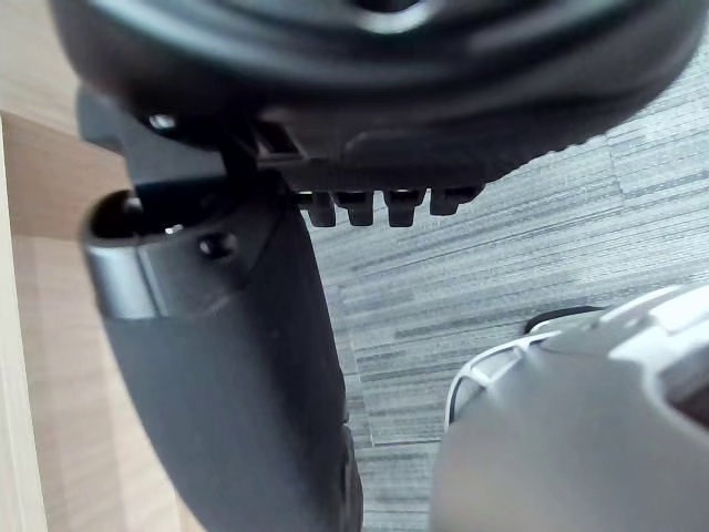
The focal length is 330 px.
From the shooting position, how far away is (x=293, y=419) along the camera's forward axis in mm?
61

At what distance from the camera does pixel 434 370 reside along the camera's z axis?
1.965 feet

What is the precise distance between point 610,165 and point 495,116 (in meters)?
0.596

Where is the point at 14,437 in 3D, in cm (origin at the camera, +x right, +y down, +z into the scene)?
(-30.7, 14.9, 28.3)

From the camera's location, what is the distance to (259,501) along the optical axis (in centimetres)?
6.1

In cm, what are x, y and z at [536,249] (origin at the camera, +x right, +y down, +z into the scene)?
(28.4, -3.1, 54.1)

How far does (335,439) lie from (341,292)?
1.978 feet

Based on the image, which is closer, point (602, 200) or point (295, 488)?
point (295, 488)

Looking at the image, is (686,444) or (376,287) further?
(376,287)

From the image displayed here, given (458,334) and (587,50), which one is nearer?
(587,50)

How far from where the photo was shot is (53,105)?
1.107 ft

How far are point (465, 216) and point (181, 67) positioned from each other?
0.586 meters

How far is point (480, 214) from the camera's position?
57.7 centimetres

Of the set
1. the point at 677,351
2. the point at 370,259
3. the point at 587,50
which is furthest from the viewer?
the point at 370,259

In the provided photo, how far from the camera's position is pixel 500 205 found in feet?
1.853

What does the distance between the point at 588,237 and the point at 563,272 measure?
0.207ft

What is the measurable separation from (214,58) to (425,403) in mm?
638

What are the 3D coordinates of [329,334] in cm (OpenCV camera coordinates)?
(-0.8, 1.6, 8.0)

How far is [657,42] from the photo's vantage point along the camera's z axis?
0.144 ft

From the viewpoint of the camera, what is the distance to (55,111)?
0.345 m

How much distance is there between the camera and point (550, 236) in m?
0.534

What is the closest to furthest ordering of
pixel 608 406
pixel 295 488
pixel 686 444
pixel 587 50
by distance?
pixel 587 50 → pixel 295 488 → pixel 686 444 → pixel 608 406

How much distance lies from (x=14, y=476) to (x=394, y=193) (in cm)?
41.5
